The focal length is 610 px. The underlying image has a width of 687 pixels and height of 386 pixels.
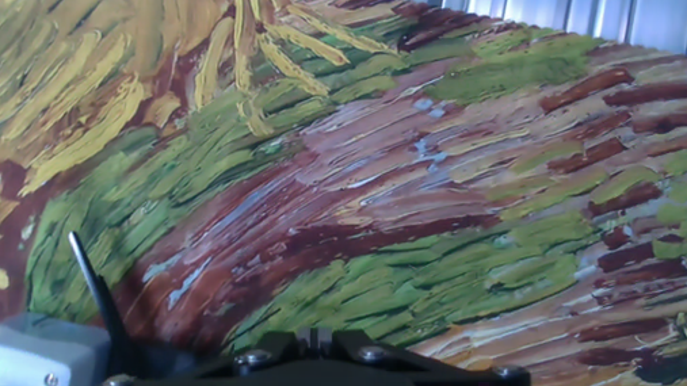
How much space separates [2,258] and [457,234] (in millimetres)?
295

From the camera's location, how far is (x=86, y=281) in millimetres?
397

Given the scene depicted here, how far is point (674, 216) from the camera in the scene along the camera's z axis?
0.387 meters

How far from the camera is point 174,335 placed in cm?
39.4

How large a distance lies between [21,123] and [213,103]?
0.127m

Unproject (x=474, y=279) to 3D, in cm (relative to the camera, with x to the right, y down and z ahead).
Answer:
(8.3, 5.4, 39.1)

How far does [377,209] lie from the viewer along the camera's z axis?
1.286 ft

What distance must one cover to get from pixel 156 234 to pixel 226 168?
0.064 metres

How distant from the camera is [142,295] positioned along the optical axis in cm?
39.7

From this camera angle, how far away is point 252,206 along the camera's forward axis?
392 mm

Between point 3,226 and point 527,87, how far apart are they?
350mm

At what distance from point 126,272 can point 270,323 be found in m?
0.099

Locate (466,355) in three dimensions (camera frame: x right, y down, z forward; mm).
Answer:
(77, 102, 391)

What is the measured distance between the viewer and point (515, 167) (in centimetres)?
38.9

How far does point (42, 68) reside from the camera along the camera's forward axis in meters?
0.394

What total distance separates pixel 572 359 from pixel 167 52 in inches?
12.70

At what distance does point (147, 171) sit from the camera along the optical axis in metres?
0.395

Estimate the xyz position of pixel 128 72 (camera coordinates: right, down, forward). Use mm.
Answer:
(-141, -79, 394)
